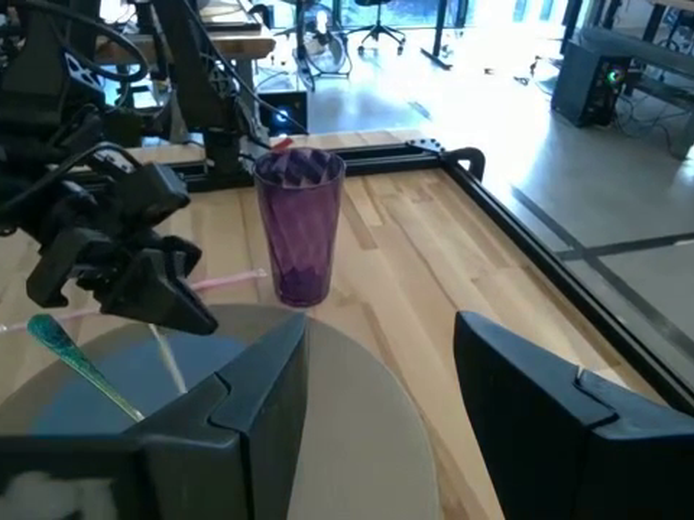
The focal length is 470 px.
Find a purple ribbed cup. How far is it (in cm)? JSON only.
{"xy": [300, 224], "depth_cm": 45.2}
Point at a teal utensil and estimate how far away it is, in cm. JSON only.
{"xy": [83, 367], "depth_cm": 35.7}
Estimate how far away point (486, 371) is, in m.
0.09
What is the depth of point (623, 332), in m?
0.48
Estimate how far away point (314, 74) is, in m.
3.96
